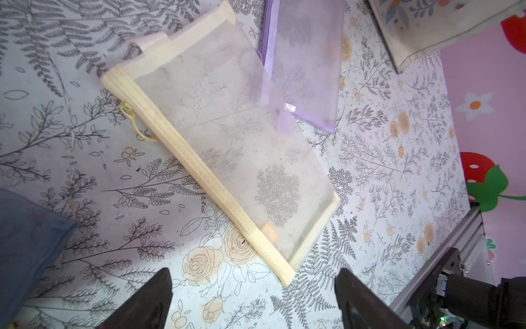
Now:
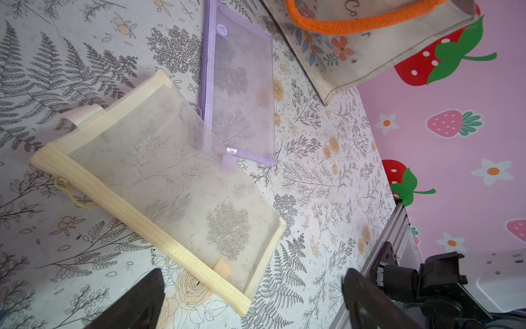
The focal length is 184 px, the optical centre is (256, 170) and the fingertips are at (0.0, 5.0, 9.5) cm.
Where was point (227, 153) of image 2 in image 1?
[285, 110]
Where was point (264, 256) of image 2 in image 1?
[312, 231]
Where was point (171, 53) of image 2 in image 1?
out of view
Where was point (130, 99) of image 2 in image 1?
[193, 31]
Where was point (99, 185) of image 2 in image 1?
[161, 118]
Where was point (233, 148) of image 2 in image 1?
[292, 105]
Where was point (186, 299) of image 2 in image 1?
[230, 255]
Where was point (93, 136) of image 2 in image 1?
[157, 65]
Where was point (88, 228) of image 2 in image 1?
[146, 163]
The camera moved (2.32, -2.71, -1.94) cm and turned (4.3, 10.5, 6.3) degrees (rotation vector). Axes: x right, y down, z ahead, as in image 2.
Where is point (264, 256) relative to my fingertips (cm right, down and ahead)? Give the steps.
Same point in image 1: (312, 231)
Lens distortion: small
Without the rotation = (312, 231) rotated by (-4.3, -10.5, -6.3) degrees = (285, 239)
Shift in x = 285 - 264 = 21 px
Pixels from centre = 285 - 256 = 29 px
Depth = (focal length * move right - pixels from centre * move ahead) / shift = (184 * 2.32 - 29 * (-1.94)) / 21 = (426.88 - (-56.26)) / 21 = 483.14 / 21 = 23.0 cm
Right of the camera ≈ 1.0 cm
Down from the camera ≈ 10.1 cm
Offset = (right, down, depth) - fingertips = (1.0, 10.1, 23.0) - (0.0, 5.0, 9.5) = (1.0, 5.1, 13.5) cm
Would the fingertips close on that exact spot? no
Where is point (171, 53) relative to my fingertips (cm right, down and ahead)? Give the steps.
Same point in image 1: out of view, so can't triangulate
Depth ≈ 21.3 cm
Right of the camera ≈ -9.9 cm
Down from the camera ≈ -12.7 cm
Offset = (right, down, depth) - fingertips = (-9.9, -12.7, 21.3) - (0.0, 5.0, 9.5) = (-9.9, -17.7, 11.8) cm
Would the fingertips close on that exact spot? no
